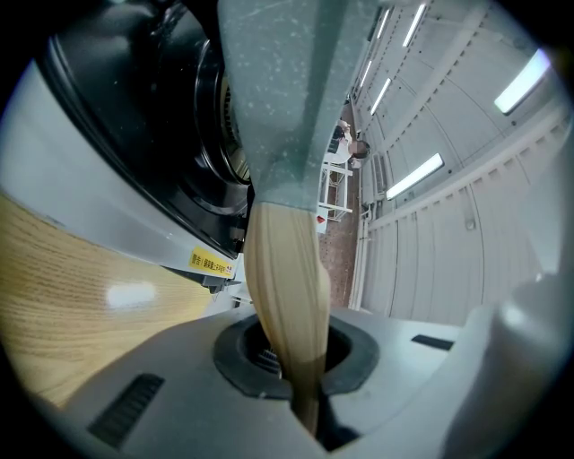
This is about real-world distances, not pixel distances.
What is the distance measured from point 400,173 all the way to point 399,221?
104.1 cm

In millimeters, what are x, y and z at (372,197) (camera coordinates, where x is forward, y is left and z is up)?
(2795, -1929, 739)

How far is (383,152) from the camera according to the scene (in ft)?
9.046

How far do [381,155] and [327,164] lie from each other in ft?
5.103

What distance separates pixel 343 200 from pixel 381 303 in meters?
2.194

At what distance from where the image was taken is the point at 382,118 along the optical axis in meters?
2.740

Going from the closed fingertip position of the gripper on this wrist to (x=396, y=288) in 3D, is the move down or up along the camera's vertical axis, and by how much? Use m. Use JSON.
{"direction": "down", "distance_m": 0.968}

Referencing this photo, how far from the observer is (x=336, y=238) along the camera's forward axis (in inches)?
120.47

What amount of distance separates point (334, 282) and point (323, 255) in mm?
658

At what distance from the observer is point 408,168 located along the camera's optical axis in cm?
197.3

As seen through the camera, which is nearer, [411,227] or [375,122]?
[411,227]

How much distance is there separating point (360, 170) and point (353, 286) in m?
3.214

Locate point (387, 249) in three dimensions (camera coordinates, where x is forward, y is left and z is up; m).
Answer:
(2.390, -1.992, -0.412)

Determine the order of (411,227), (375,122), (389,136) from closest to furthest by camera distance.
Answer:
(411,227)
(389,136)
(375,122)

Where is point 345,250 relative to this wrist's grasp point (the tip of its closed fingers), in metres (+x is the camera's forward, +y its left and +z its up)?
(2.886, -1.311, -0.439)

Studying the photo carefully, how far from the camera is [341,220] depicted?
3.174 m

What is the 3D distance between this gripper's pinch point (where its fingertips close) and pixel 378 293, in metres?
3.049

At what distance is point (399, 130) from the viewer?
6.775ft

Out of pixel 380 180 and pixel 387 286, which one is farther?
pixel 380 180

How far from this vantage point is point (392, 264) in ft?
7.020

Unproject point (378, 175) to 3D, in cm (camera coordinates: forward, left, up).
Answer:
(268.3, -208.7, 126.7)

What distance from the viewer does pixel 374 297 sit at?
2.360 m

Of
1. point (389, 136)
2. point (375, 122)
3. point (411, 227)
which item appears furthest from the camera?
point (375, 122)

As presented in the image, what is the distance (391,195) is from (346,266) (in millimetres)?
1767

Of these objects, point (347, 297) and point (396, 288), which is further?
point (347, 297)

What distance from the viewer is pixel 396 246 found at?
6.982ft
